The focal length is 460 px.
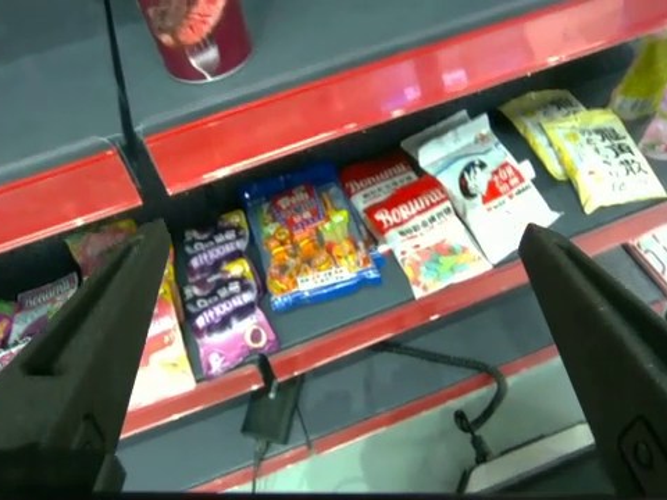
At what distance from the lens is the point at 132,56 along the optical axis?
34.2 cm

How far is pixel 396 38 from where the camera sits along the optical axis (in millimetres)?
316

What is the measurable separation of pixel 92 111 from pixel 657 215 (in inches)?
31.44

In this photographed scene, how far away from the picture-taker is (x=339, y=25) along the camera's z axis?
335 mm

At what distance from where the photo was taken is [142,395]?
0.615 m

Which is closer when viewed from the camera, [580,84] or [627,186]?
[627,186]

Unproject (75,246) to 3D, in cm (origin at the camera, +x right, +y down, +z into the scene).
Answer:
(-42.4, -0.5, 73.0)

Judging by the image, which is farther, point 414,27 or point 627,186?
point 627,186

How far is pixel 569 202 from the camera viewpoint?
0.738 m

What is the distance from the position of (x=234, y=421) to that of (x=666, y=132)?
945 mm

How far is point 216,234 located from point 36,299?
0.311 meters

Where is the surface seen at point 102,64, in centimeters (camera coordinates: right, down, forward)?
(-17.7, -14.2, 34.2)

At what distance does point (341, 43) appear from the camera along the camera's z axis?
1.045ft

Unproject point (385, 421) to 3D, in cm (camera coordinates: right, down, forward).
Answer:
(11.2, 37.4, 99.0)

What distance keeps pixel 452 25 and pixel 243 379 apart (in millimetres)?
506

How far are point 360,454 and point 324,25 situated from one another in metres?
0.904

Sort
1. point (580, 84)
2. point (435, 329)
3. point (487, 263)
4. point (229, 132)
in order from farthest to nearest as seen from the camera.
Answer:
1. point (435, 329)
2. point (580, 84)
3. point (487, 263)
4. point (229, 132)

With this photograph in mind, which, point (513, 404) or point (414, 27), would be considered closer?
point (414, 27)

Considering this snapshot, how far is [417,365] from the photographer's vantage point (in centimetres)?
101.8

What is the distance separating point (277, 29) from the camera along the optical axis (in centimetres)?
33.9

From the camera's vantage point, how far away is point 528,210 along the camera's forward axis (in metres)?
0.710

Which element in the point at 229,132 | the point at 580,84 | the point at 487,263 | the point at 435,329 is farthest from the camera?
the point at 435,329

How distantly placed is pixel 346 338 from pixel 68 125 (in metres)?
0.459
